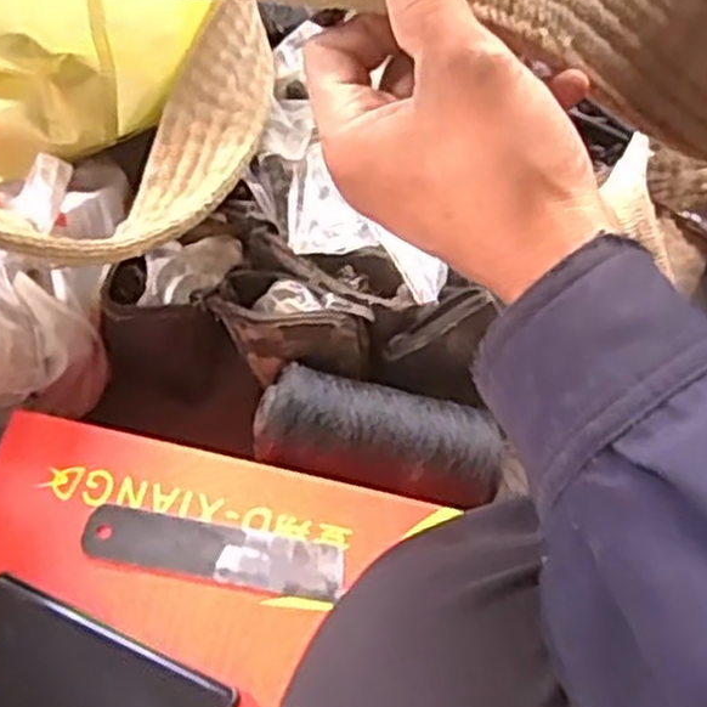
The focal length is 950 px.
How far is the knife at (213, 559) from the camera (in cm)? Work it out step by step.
Opposite edges: (83, 528), (343, 579)
Real size across the view ≈ 16.2 cm
Apparent size = √((343 - 83)² + (579 - 528)²) = 265 px
Distance = focal length × real size / apparent size = 950 × 16.2 / 265 = 58.1 cm
